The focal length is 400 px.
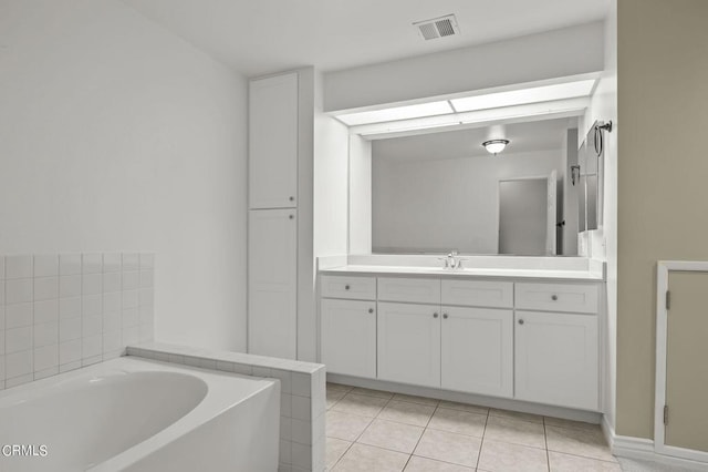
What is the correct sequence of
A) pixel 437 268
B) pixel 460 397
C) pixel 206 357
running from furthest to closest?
pixel 437 268 → pixel 460 397 → pixel 206 357

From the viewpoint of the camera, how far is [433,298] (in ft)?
8.67

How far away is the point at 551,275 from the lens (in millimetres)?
2418

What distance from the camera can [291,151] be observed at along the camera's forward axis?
9.87 ft

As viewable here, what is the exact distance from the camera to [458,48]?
2680mm

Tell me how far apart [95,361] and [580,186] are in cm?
304

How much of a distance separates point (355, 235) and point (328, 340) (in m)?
0.95

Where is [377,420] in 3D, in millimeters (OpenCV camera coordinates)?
(142, 1100, 2404)

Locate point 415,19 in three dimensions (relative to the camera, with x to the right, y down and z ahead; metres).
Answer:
(0.36, -1.26, 2.35)

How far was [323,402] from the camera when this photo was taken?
5.69 feet

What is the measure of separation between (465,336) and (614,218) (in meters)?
1.08

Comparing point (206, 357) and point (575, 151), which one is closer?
point (206, 357)

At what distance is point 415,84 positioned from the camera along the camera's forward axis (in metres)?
2.80

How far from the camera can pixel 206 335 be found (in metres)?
2.74

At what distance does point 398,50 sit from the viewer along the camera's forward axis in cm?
271

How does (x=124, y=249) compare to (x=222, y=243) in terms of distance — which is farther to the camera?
(x=222, y=243)

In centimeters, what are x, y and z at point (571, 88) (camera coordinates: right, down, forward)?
(142, -96, 262)

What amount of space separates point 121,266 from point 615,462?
8.75 feet

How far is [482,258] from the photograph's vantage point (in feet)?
9.96

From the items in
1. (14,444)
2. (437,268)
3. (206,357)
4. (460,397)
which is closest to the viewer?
(14,444)

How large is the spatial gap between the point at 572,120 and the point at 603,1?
33.0 inches

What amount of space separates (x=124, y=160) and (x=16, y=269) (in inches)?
30.0

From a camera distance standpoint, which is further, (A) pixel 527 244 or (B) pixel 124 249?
(A) pixel 527 244
